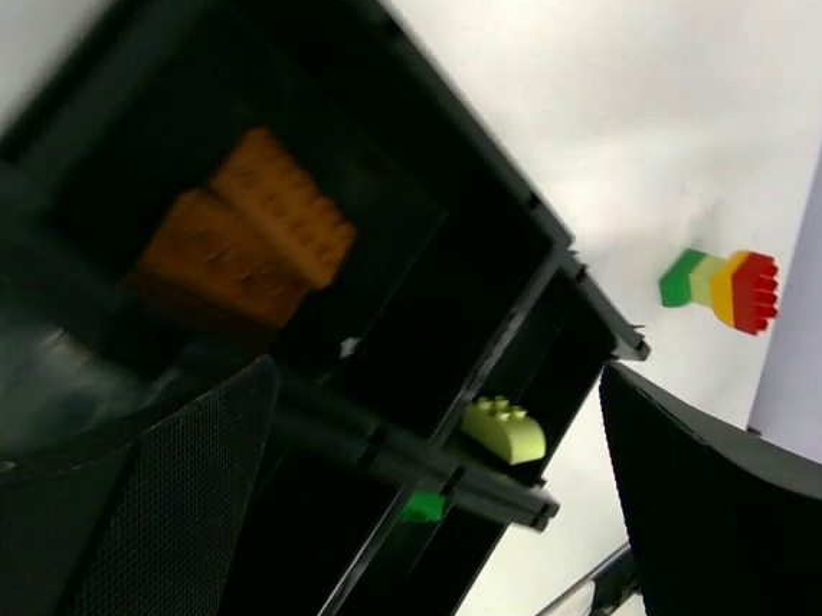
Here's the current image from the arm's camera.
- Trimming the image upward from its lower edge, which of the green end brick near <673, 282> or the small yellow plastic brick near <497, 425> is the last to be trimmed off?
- The green end brick
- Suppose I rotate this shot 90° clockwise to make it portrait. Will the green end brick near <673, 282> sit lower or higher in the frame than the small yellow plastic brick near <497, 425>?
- Lower
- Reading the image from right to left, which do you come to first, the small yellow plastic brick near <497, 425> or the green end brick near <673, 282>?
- The green end brick
